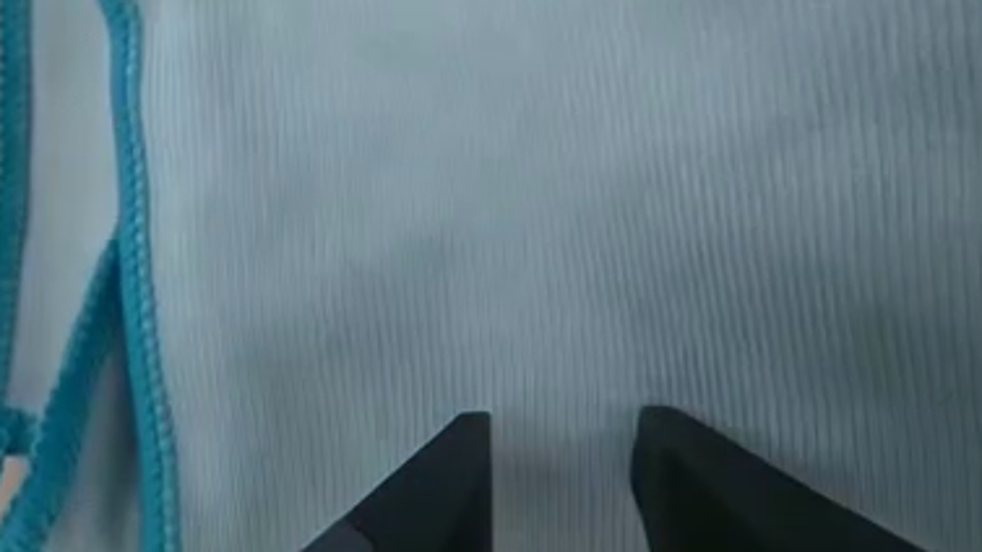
What's the sideways correction so the jaws line up with the cloth @ <688, 134>? [centimetres]
Answer: right by 1.5 cm
Distance from the jaw tips to the cloth @ <688, 134> along the approach axis? [centimetres]
Answer: approx. 0.7 cm
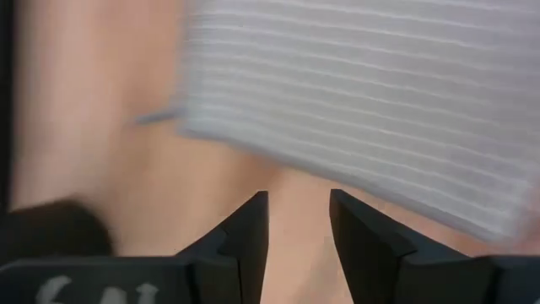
What's the sideways correction so the jaws line up with the towel @ <363, 100>? [centimetres]
Answer: right by 3.7 cm
Distance from the jaw tips to the towel @ <363, 100> along the approach axis? [centimetres]
Answer: approx. 4.8 cm
